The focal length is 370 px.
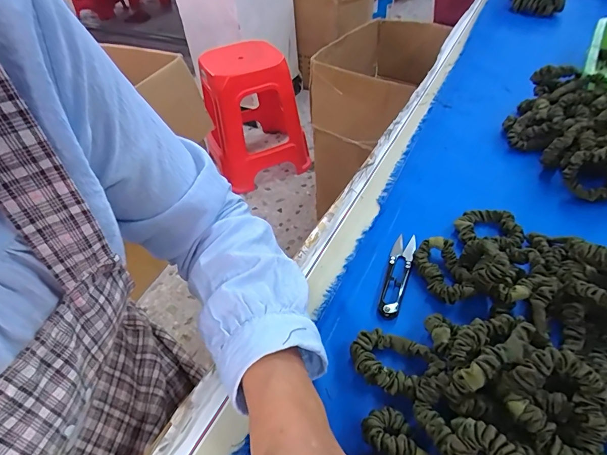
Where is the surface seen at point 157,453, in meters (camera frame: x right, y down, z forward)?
(-0.104, 0.161, 0.264)

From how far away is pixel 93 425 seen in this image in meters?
0.308

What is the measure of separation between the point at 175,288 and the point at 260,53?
91.4 cm

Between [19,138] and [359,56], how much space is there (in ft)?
4.290

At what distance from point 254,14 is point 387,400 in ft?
5.673

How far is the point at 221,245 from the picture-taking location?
0.311m

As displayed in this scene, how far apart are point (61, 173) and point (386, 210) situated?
12.61 inches

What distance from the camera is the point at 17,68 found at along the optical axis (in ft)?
0.573

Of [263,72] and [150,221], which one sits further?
[263,72]

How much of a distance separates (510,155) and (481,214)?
0.477ft

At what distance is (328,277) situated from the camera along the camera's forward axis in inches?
14.26

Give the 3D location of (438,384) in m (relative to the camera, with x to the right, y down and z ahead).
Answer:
(0.094, 0.110, 0.259)

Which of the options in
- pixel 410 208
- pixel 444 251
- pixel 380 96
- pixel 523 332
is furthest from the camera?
pixel 380 96

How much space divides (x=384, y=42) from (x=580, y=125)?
94.9 centimetres

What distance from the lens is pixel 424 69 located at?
1.182 m

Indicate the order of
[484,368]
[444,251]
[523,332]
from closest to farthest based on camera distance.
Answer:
1. [484,368]
2. [523,332]
3. [444,251]

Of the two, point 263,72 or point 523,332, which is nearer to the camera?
point 523,332

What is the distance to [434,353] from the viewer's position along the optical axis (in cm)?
28.8

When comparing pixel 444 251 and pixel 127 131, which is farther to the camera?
pixel 444 251

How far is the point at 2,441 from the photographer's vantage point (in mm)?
197

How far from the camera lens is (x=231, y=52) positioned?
55.90 inches

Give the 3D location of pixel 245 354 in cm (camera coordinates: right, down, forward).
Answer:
(-3.8, 8.3, 24.3)

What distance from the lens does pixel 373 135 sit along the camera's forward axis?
0.981 m
